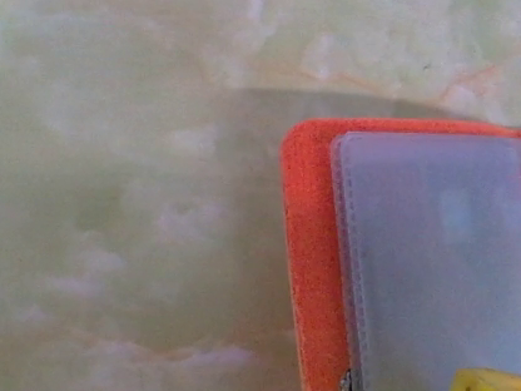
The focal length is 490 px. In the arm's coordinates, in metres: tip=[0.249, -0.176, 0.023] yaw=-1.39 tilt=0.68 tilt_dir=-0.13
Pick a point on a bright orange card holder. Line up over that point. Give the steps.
Bright orange card holder: at (313, 246)
Going straight down, the gripper lands at: (188, 352)
Offset right in the image ≈ 0.024 m
Offset up in the image ≈ 0.023 m
Image right, in the arm's axes = (cos(yaw), sin(yaw)) = (cos(-1.39), sin(-1.39)) = (0.180, -0.984)
Image up, in the arm's axes = (-sin(yaw), cos(yaw)) = (0.984, 0.180)
Move = offset right × image right + offset up × image up = 0.024 × (0.180, -0.984) + 0.023 × (0.984, 0.180) = (0.027, -0.019) m
Target = tip + move = (0.249, -0.176) + (0.027, -0.019) = (0.276, -0.195) m
Distance to move = √(0.027² + (-0.019)²) = 0.033 m
Lined up to begin with (within 0.02 m)? 0.033 ≥ 0.02, so no
